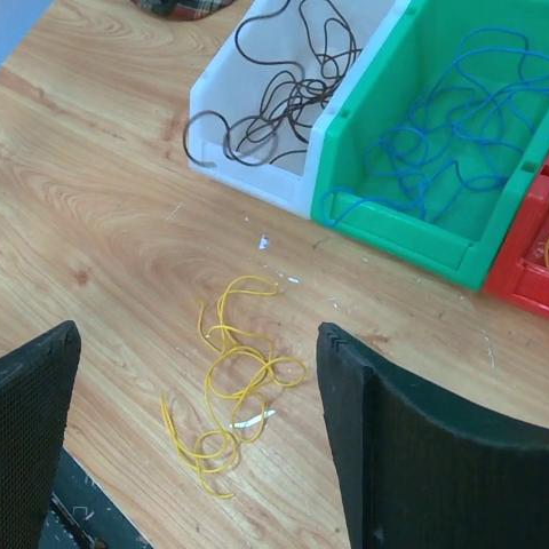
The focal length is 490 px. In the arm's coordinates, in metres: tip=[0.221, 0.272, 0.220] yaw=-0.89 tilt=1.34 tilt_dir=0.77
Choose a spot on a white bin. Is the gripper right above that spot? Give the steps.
White bin: at (228, 90)
Spot straight below the gripper: (323, 431)
Error right in the picture ≈ -0.043 m
Error up in the picture ≈ 0.259 m
Picture right, in the arm's axes = (cos(yaw), sin(yaw)) = (cos(-0.89), sin(-0.89)) = (0.629, -0.777)
Picture up, in the arm's axes = (-sin(yaw), cos(yaw)) = (0.777, 0.629)
Move = error right · picture right + error up · picture up = -0.043 · (0.629, -0.777) + 0.259 · (0.777, 0.629) = (0.174, 0.196) m
Goal = tip + move = (0.221, 0.272) + (0.174, 0.196) = (0.395, 0.468) m
Length of the move = √(0.174² + 0.196²) = 0.262 m
Lined up (within 0.02 m)? 0.262 ≥ 0.02, so no
